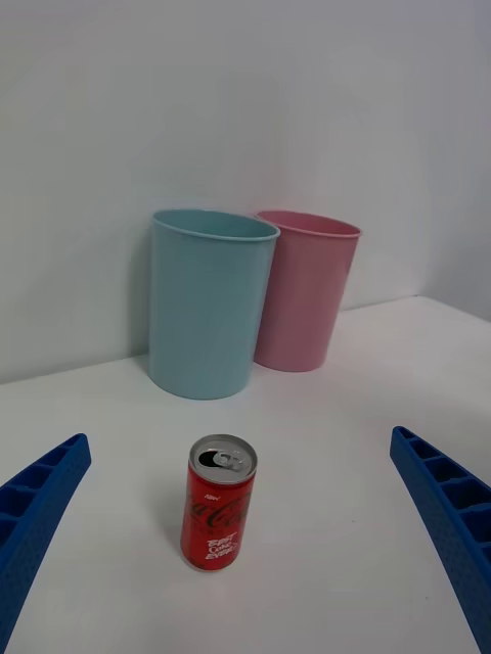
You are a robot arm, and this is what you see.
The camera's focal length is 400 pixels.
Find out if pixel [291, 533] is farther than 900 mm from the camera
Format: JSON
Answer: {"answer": false}
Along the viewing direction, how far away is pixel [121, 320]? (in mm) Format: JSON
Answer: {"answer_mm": 582}
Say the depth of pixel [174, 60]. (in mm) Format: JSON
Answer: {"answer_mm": 483}
